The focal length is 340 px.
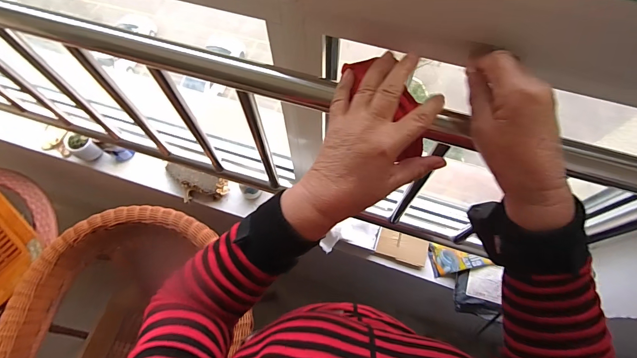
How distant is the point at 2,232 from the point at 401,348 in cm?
116.2

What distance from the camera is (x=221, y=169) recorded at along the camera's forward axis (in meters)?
0.762

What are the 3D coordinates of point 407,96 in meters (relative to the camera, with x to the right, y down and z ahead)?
(0.091, -0.085, 0.353)

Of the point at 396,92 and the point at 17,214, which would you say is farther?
the point at 17,214

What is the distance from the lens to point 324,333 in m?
0.329

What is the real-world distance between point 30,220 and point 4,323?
32.2 centimetres

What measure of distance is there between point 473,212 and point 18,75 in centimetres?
85.7

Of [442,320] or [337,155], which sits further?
[442,320]

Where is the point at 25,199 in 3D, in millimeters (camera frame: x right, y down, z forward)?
(-893, 63, 1041)

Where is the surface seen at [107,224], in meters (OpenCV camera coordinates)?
(-0.537, 0.115, 0.867)

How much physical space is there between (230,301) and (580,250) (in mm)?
339

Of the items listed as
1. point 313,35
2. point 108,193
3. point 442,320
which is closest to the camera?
point 313,35

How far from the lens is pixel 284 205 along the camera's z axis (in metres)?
0.339

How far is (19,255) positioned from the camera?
36.67 inches

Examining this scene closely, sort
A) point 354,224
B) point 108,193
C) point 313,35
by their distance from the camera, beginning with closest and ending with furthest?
point 313,35 → point 354,224 → point 108,193

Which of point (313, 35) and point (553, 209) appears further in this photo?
point (313, 35)

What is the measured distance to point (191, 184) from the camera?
888 millimetres

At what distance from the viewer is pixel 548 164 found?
0.929 ft

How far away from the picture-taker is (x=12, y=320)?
2.651 ft

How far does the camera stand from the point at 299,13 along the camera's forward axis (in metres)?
0.386

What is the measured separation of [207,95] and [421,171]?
2.421 feet

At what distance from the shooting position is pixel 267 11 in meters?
0.405

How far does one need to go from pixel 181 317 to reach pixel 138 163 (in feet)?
2.493
